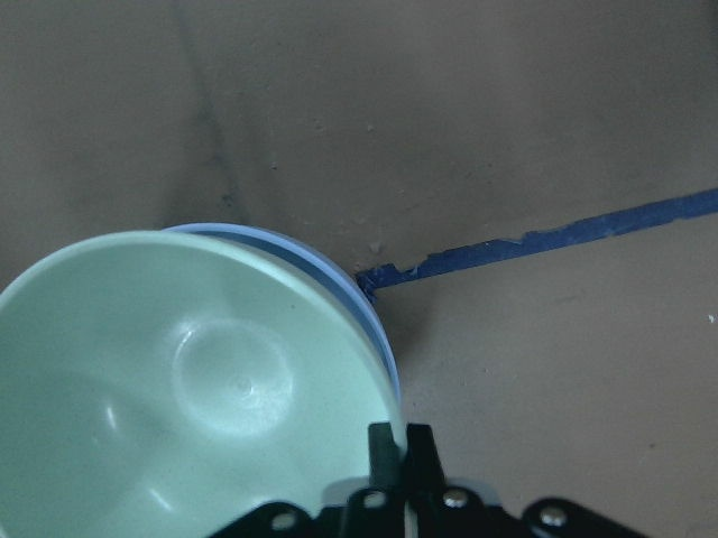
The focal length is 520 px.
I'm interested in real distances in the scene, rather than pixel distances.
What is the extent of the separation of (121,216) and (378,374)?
15.1 cm

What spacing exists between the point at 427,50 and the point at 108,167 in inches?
6.04

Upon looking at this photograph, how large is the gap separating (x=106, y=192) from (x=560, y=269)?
0.21m

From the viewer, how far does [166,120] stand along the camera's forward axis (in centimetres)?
23.1

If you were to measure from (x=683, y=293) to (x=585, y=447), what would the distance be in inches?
3.31

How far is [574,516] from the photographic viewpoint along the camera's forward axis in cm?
10.4

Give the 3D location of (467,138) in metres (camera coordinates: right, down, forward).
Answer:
(0.042, -0.053, 0.216)

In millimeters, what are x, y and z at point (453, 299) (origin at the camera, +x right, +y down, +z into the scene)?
(40, 16, 234)

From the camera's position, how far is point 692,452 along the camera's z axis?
237 millimetres

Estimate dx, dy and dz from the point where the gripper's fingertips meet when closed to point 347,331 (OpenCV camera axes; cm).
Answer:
(-1.7, -3.8, 1.8)

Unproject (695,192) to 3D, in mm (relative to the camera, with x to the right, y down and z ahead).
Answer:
(134, -30, 210)

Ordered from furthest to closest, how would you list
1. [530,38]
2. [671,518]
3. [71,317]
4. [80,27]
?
[671,518]
[80,27]
[530,38]
[71,317]

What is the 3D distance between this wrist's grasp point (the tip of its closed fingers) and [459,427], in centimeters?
9.7

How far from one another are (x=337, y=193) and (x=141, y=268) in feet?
0.30

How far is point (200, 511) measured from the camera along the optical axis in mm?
201

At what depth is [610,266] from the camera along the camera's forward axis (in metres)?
0.22

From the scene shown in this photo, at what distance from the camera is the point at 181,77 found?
0.740 ft

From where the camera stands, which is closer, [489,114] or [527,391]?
[489,114]

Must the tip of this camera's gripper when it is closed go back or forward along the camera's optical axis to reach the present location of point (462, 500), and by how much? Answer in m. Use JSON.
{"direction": "back", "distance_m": 0.048}

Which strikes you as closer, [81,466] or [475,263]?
[81,466]

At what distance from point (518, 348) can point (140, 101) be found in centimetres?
20.3

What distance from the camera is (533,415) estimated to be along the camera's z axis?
0.795 feet

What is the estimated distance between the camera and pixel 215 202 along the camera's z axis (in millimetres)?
237

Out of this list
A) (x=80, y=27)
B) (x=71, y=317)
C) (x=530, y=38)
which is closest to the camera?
(x=71, y=317)

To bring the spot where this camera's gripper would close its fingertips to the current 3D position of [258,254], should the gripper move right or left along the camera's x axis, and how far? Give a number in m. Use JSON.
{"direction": "left", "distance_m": 0.046}

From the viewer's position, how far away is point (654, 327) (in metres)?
0.23

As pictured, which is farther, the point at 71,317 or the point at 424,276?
the point at 424,276
